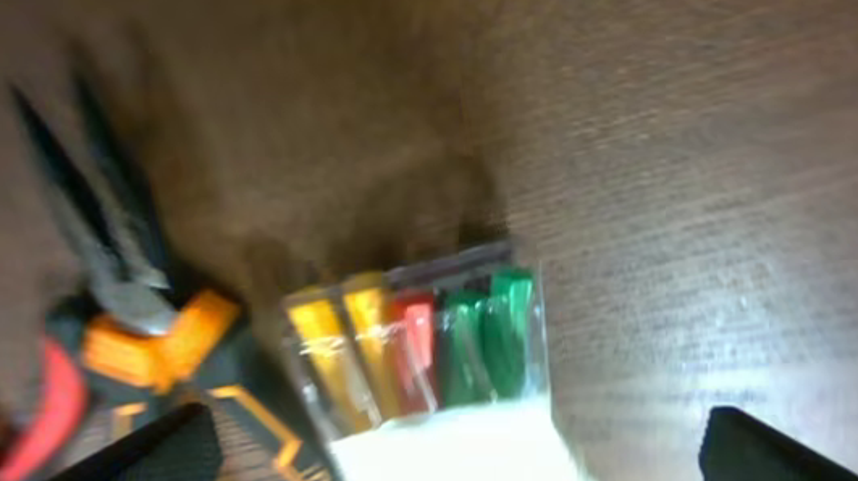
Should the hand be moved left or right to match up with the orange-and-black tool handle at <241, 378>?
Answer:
left
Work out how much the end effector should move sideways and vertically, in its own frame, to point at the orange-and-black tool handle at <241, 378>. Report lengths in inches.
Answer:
2.3 inches left and 0.9 inches down
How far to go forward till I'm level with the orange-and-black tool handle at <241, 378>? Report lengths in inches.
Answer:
1.6 inches
